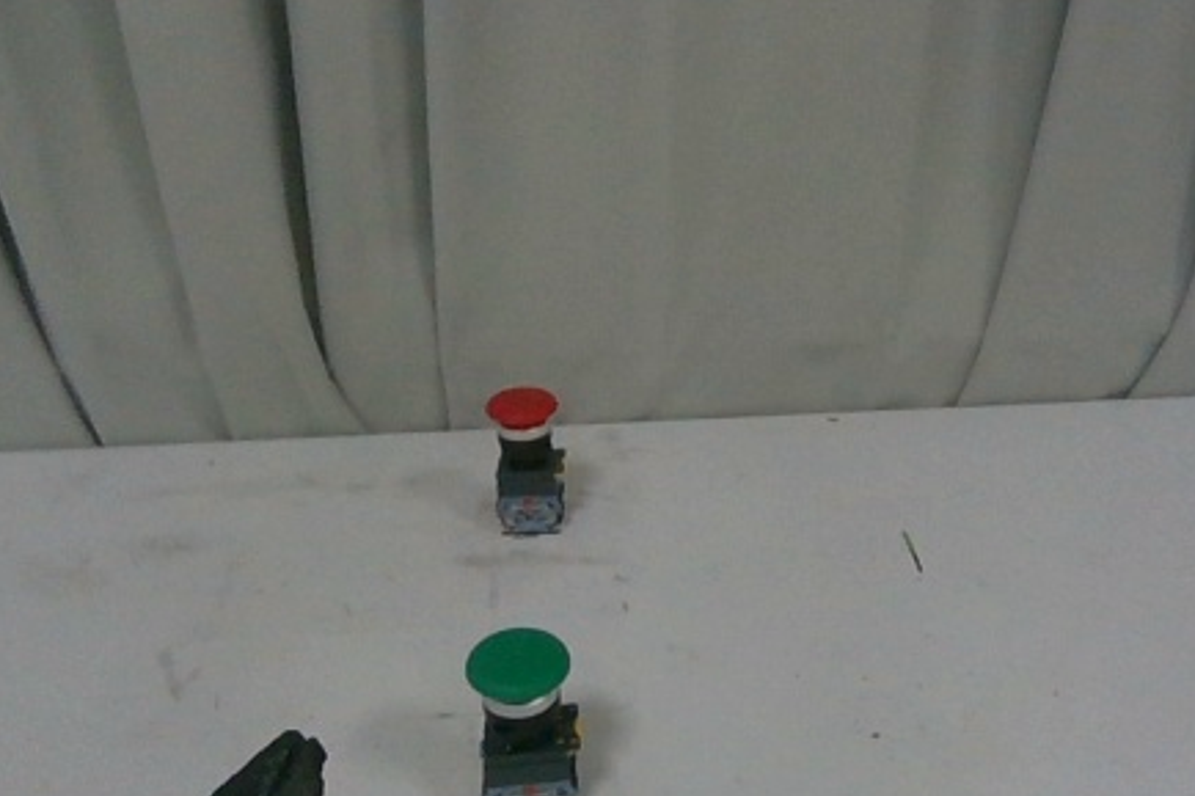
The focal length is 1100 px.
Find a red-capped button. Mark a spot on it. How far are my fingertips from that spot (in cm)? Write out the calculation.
Where the fingertips would meet: pixel (720, 736), depth ≈ 10.0 cm
Red-capped button: pixel (519, 409), depth ≈ 57.8 cm
Forward = object depth - fingertip depth = 57.8 - 10.0 = 47.8 cm
Right of the fingertips ≈ -6.9 cm
Down from the fingertips ≈ -6.5 cm
Straight-line distance = sqrt(forward^2 + right^2 + down^2) = sqrt(47.8^2 + (-6.9)^2 + (-6.5)^2) = 48.7 cm
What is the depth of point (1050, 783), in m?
0.443
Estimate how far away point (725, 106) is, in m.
0.592
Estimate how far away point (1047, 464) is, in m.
0.664
